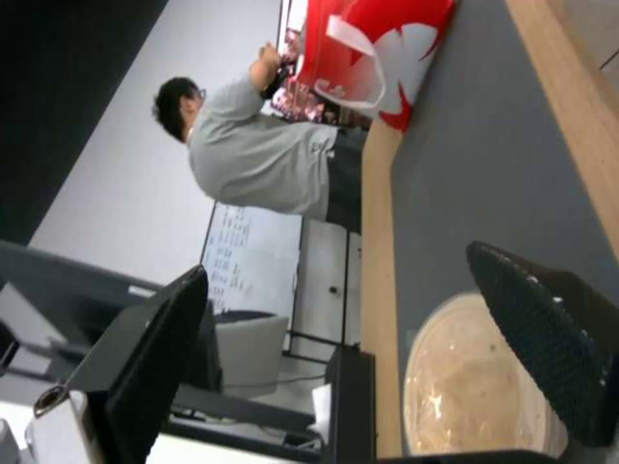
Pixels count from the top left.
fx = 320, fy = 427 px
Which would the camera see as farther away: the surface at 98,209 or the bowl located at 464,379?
surface at 98,209
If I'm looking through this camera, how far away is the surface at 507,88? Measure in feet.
1.4
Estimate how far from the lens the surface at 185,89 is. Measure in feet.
5.1
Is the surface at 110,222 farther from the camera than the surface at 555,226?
Yes
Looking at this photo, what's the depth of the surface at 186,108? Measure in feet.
5.1
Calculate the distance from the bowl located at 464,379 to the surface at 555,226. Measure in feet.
0.5
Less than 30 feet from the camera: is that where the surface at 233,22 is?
Yes
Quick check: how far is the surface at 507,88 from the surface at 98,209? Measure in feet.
12.1
